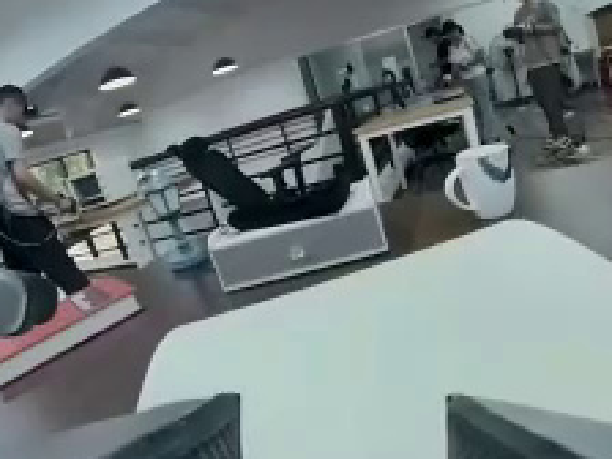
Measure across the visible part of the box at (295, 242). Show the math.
True size: about 23.9 cm
Edges: (217, 269), (378, 215)
Size in pixels = sqrt((378 - 217)^2 + (269 - 215)^2) = 170 px
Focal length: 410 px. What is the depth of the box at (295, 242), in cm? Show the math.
Distance from the camera = focal length * true size / size in pixels = 410 * 23.9 / 170 = 57.6 cm
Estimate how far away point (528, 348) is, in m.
0.201
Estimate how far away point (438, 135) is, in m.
4.077
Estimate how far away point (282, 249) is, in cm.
55.6
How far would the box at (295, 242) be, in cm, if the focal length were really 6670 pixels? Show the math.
Distance from the camera = focal length * true size / size in pixels = 6670 * 23.9 / 170 = 937.7 cm
